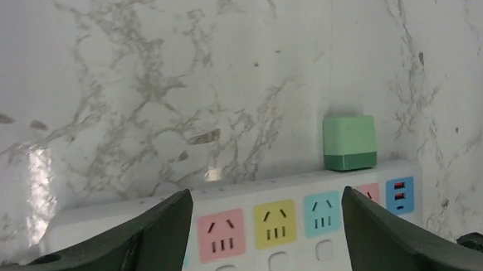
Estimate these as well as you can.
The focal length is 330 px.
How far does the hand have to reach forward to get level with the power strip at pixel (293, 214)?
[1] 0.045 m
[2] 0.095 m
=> [1] 0.045 m
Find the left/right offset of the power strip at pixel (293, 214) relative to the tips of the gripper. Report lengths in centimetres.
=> 2.0 cm to the right
